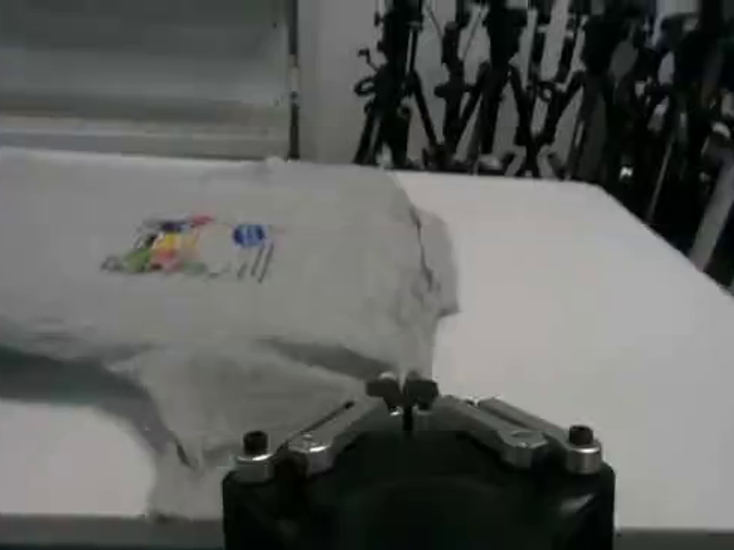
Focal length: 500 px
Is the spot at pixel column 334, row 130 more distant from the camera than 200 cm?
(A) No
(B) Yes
(A) No
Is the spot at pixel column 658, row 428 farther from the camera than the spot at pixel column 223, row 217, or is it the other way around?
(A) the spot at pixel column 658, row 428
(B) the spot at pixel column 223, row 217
(B) the spot at pixel column 223, row 217
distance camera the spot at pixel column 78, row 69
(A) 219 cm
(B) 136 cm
(B) 136 cm
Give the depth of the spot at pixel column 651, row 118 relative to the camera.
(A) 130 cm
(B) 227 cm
(A) 130 cm
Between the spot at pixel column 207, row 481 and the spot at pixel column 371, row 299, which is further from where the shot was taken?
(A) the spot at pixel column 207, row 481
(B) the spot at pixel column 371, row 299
(B) the spot at pixel column 371, row 299
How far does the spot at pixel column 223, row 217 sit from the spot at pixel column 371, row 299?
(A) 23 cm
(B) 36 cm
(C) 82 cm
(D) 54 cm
(A) 23 cm
